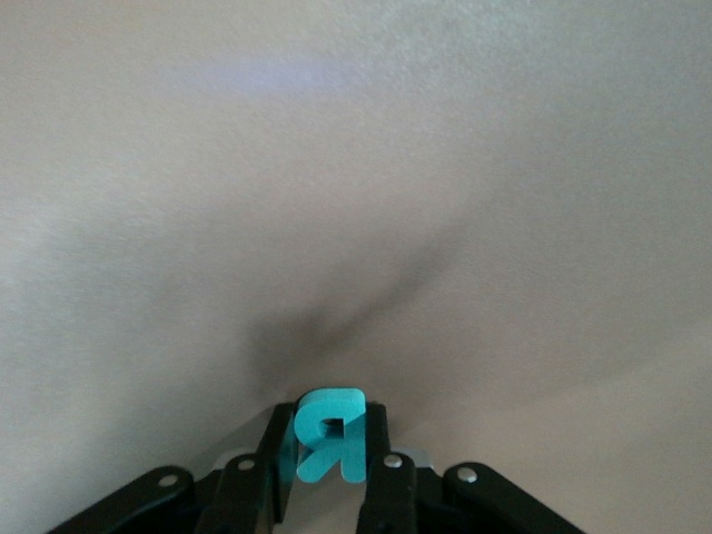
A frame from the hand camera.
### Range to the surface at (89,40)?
0.124 m

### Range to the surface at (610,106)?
0.135 m

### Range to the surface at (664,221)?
0.146 m

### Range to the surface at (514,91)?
0.133 m

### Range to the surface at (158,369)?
0.153 m

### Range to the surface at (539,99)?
0.134 m

